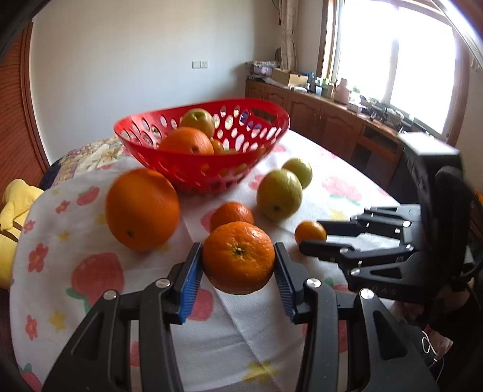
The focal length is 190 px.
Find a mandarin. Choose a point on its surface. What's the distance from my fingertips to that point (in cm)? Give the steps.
Where the fingertips would meet: at (239, 247), depth ≈ 13.1 cm
Mandarin: at (238, 256), depth ≈ 9.6 cm
Forward = object depth - fingertip depth = 9.6 - 13.1 = -3.5 cm
Right of the fingertips ≈ 0.0 cm
Down from the fingertips ≈ -0.4 cm
Straight-line distance = √(forward² + right² + down²) = √((-3.5)² + 0.0² + (-0.4)²) = 3.5 cm
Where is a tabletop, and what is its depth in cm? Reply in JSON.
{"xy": [241, 332], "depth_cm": 12.4}
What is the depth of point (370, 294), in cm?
6.1
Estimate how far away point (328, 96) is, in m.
1.39
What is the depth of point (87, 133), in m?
1.37
